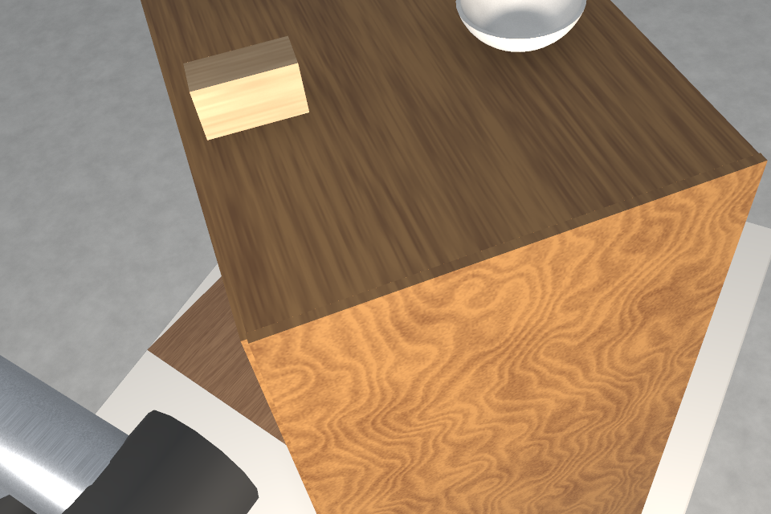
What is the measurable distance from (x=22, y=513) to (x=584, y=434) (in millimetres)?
557

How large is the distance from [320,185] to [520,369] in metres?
0.182

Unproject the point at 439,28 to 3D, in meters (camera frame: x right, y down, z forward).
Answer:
(0.038, -0.160, 0.579)

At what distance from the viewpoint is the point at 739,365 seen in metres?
1.815

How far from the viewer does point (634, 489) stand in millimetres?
812

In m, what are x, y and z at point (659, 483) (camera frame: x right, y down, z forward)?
(0.308, 0.254, 0.928)

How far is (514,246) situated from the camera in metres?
0.450

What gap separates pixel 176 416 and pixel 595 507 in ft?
1.735

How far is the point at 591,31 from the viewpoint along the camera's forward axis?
559 mm

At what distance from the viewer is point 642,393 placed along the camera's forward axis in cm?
64.8

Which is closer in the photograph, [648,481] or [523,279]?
[523,279]

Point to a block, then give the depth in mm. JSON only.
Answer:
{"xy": [246, 87], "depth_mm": 509}

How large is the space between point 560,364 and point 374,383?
0.142 metres

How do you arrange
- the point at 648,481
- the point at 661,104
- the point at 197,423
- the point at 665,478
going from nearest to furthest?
the point at 661,104, the point at 648,481, the point at 665,478, the point at 197,423

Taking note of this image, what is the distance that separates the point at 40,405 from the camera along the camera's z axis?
1.390 ft

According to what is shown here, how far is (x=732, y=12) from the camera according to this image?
8.469 feet

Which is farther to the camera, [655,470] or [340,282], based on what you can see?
[655,470]

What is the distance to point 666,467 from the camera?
36.94 inches
